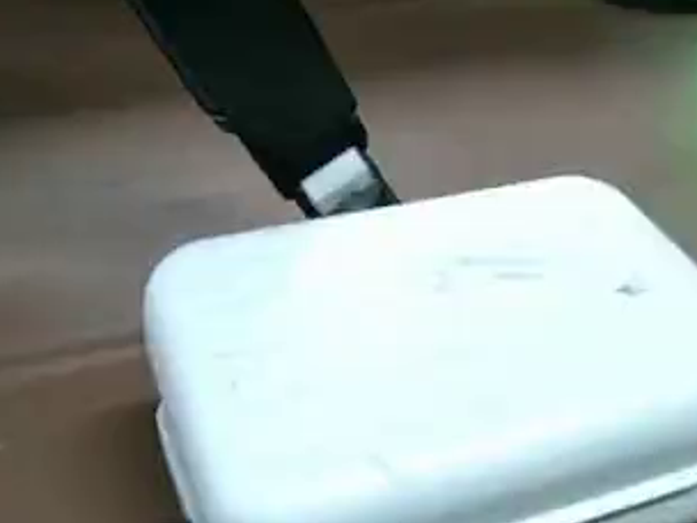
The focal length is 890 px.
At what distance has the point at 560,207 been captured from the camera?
185mm

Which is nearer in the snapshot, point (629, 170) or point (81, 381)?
point (81, 381)

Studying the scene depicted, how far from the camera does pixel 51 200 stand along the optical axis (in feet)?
1.144

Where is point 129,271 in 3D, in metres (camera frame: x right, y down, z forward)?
(-0.070, 0.003, 0.288)

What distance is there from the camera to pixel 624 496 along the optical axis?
15.0 cm

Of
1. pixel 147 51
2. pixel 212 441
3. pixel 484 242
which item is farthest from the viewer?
pixel 147 51

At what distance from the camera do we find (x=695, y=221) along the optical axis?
30.7 cm

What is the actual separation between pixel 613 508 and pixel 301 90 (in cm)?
11.5

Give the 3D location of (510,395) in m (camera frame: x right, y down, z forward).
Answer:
(0.026, 0.022, 0.145)

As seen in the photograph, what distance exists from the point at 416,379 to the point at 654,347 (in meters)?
0.043

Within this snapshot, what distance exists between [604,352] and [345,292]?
4.7 cm

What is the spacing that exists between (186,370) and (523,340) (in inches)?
2.29

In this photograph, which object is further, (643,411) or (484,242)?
(484,242)

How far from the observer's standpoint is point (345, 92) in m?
0.213

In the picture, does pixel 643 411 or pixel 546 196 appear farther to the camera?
pixel 546 196

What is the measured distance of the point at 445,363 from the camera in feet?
0.491

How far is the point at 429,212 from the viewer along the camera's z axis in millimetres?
183

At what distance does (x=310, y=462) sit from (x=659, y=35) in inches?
20.27

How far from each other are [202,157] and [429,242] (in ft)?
0.755

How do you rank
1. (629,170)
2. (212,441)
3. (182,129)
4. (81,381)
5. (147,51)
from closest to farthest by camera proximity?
(212,441) < (81,381) < (629,170) < (182,129) < (147,51)

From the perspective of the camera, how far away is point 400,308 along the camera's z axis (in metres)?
0.160

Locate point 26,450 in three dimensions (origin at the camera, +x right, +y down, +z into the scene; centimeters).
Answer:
(-7.4, 4.4, 20.4)

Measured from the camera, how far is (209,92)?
7.84 inches
